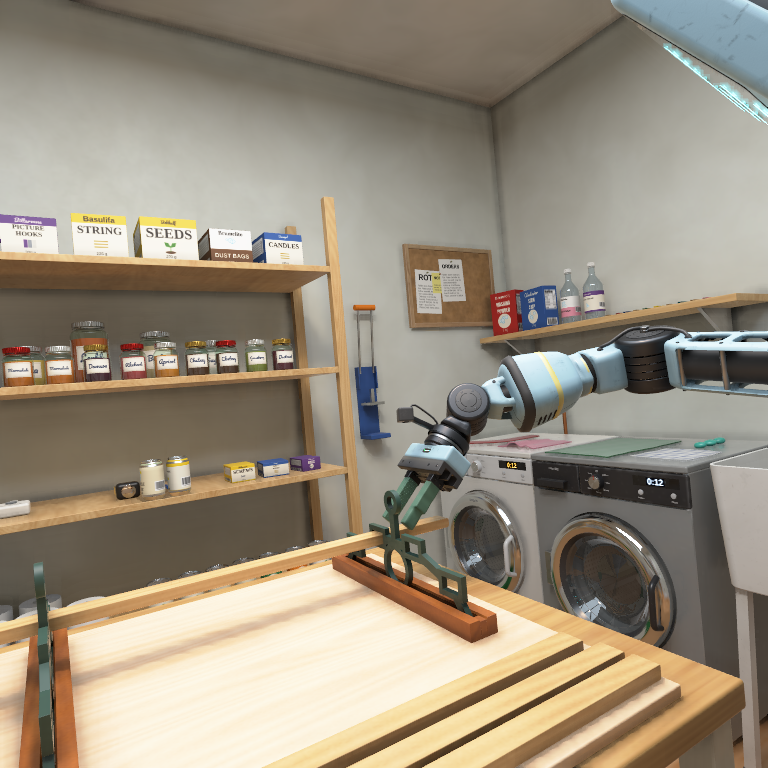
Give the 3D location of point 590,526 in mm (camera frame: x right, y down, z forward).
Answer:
(681, 470, 1809)

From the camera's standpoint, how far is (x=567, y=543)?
1.911 metres

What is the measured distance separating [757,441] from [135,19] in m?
2.714

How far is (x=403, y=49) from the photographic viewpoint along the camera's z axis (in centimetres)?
237.4

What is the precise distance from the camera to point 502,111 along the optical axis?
9.459ft

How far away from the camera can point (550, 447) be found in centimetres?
221.9

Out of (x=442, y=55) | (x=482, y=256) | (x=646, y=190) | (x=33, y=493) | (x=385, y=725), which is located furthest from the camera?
(x=482, y=256)

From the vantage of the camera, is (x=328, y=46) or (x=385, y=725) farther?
(x=328, y=46)

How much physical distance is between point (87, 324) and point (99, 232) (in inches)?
11.72

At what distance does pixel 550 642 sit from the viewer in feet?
1.861

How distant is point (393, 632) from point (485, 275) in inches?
95.43

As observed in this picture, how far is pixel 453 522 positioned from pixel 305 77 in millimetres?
2068

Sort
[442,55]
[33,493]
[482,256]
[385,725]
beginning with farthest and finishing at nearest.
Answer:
[482,256]
[442,55]
[33,493]
[385,725]

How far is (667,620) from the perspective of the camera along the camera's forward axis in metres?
1.624

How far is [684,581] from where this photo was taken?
1.601 meters

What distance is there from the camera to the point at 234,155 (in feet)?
7.238

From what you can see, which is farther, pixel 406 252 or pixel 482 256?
pixel 482 256

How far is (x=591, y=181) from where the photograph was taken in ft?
8.063

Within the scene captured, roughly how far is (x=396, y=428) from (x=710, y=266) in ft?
4.651

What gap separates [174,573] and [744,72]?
6.990 feet

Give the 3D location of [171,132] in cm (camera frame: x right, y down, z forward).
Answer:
(-80.7, -95.5, 208.3)

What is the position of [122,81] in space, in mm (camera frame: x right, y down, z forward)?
(-954, -1103, 2001)

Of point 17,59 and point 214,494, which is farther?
point 17,59
